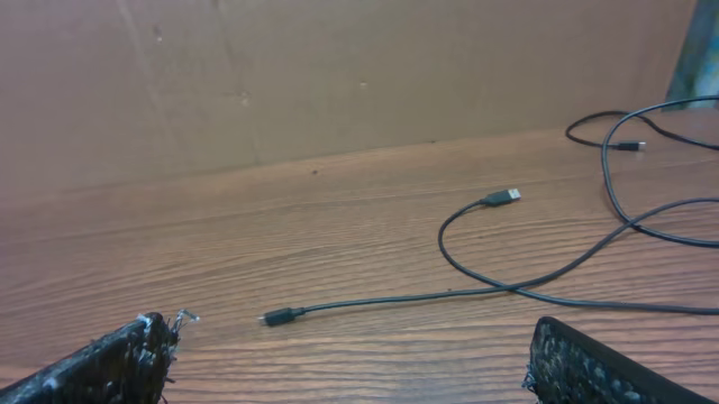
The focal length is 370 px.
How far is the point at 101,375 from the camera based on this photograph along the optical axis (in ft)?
0.23

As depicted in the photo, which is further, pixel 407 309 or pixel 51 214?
pixel 51 214

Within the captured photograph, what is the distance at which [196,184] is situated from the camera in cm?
60.0

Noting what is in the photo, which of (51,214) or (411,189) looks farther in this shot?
(51,214)

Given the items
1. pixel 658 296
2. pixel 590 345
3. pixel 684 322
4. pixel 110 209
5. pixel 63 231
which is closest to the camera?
pixel 590 345

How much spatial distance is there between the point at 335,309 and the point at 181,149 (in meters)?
0.45

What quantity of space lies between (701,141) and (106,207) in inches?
34.11

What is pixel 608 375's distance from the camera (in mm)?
66

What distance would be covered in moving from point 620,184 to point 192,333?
0.49 m

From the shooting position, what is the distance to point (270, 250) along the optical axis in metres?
0.41

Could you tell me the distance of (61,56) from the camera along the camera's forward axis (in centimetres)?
55.1

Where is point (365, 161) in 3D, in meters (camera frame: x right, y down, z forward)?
(0.015, -0.063, 0.583)

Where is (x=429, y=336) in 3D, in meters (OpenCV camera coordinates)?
(0.057, 0.106, 0.284)

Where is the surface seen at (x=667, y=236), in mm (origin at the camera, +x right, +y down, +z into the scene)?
(291, 34, 337)

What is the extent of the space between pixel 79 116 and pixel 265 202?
1.213ft

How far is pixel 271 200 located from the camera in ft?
1.69

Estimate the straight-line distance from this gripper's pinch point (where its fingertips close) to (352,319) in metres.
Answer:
0.23

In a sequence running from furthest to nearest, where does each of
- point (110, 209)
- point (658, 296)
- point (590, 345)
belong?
point (110, 209), point (658, 296), point (590, 345)

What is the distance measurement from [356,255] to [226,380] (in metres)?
0.17

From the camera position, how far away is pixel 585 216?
15.05 inches

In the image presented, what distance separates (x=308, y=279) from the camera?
1.179 ft

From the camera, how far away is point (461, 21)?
523 mm

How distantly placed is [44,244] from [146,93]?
0.862 ft

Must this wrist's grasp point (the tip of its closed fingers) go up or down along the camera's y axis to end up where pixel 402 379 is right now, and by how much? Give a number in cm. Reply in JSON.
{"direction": "down", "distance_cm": 9.2}

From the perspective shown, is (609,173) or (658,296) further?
(609,173)

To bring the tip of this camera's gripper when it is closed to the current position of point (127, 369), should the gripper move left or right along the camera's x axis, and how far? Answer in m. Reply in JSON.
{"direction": "left", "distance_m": 0.049}

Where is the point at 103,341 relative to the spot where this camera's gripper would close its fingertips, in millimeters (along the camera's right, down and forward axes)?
(-52, -5, -20)
